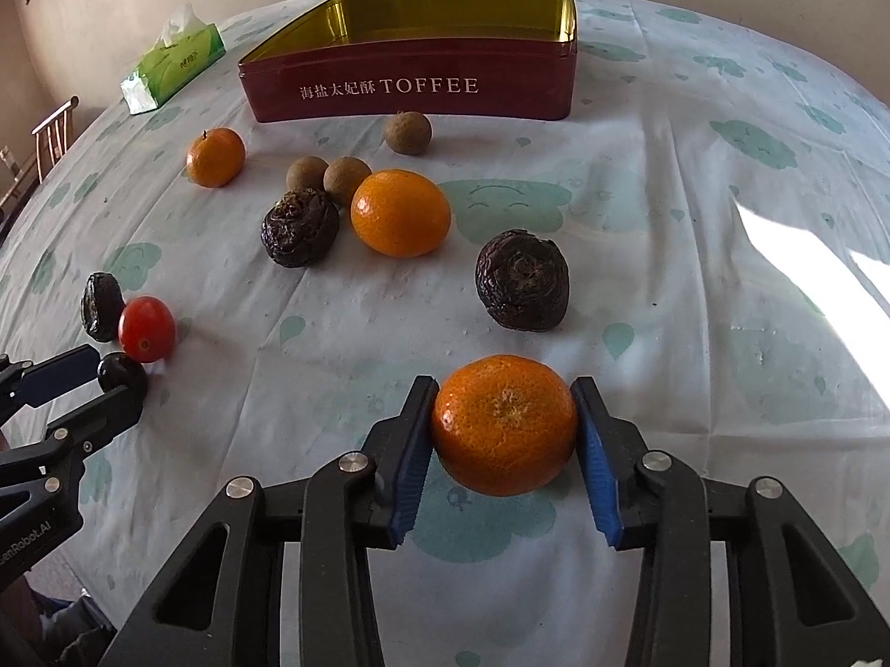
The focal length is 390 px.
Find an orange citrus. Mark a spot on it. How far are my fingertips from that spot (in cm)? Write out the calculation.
Where the fingertips would meet: at (506, 395), depth ≈ 12.9 cm
Orange citrus: at (503, 419), depth ≈ 9.3 cm
Ahead = object depth - fingertip depth = 9.3 - 12.9 = -3.6 cm
Right of the fingertips ≈ -0.1 cm
Down from the fingertips ≈ -0.4 cm
Straight-line distance = √(ahead² + right² + down²) = √((-3.6)² + (-0.1)² + (-0.4)²) = 3.6 cm
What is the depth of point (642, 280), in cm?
15.2
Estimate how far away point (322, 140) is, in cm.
21.0
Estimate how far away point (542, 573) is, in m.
0.094
